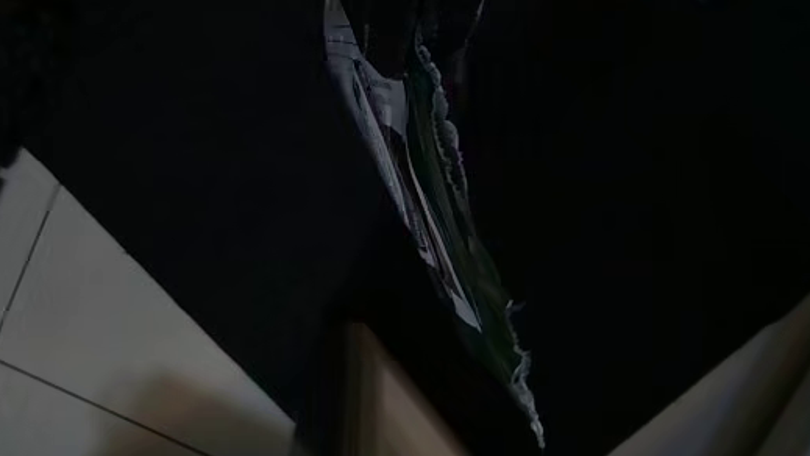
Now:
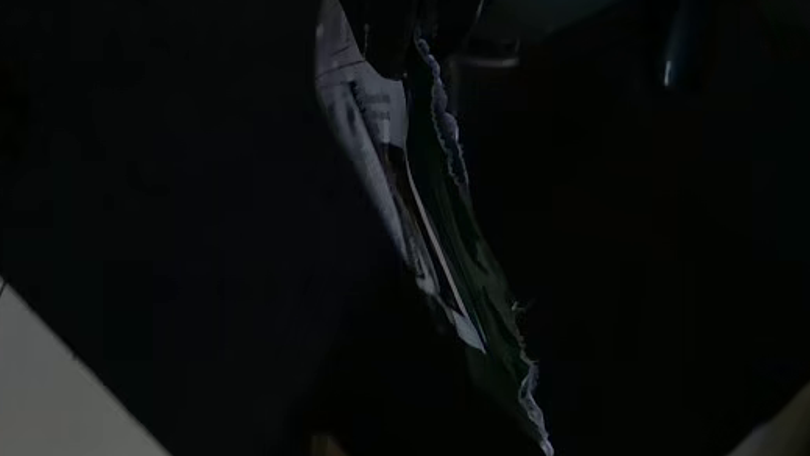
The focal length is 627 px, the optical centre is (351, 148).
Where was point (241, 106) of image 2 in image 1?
[278, 15]
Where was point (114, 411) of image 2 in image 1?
[163, 302]
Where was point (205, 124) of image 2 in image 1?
[244, 32]
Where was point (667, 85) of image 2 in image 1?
out of view
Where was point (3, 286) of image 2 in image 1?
[58, 187]
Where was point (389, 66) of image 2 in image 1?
on the gripper
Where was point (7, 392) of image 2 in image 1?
[64, 283]
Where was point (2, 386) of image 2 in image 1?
[60, 278]
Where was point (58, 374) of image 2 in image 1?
[110, 267]
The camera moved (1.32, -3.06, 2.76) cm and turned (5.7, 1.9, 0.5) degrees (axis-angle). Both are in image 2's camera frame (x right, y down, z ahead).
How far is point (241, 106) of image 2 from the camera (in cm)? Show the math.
In image 1: (278, 15)
Lens distortion: small
Corrected for the turn = (278, 15) rotated by (-5.7, -1.9, -0.5) degrees = (257, 79)
Shift in y = 79 - 106 = -27 px
Pixels from centre = 79 - 148 = -69 px
Depth = (focal length × move down - pixels from centre × move ahead) / shift = (627 × (-3.06) - (-69) × 2.76) / (-27) = (-1918.62 - (-190.44)) / (-27) = -1728.18 / (-27) = 64.0 cm
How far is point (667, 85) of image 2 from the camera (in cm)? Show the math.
In image 1: out of view, so can't triangulate
Depth by eye ≈ 64.5 cm
